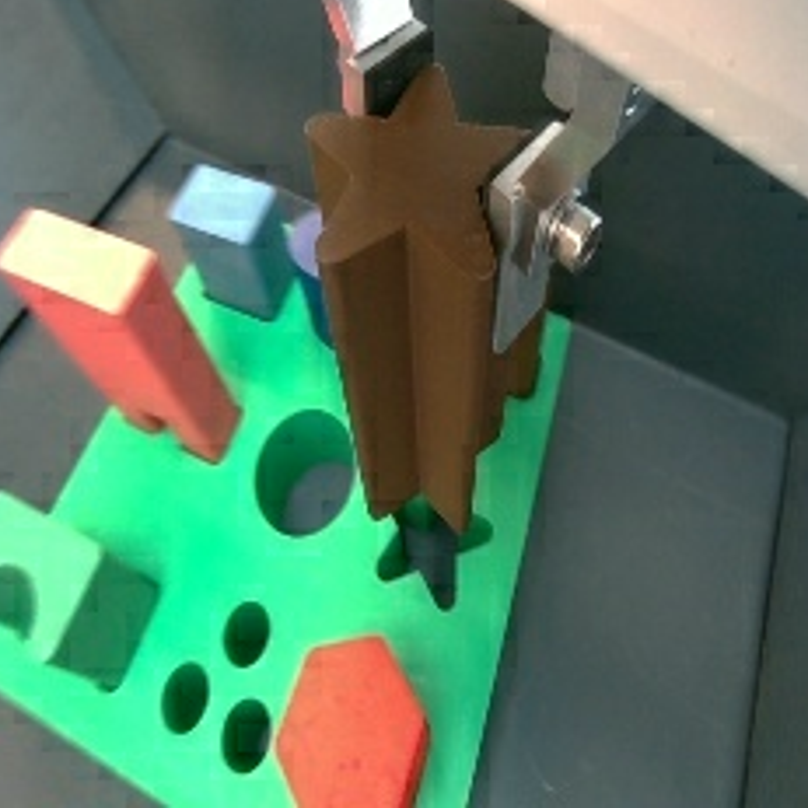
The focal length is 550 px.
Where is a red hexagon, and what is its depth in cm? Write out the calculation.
Location: (351, 729)
Edge pixels: (285, 722), (424, 722)
Span in the image = 424 - 285 = 139 px
Real span ≈ 4.7 cm
Depth = focal length · real span / span in the image = 550 · 4.7 / 139 = 18.6 cm
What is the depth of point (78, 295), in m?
0.203
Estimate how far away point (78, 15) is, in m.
0.430
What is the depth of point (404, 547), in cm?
26.4
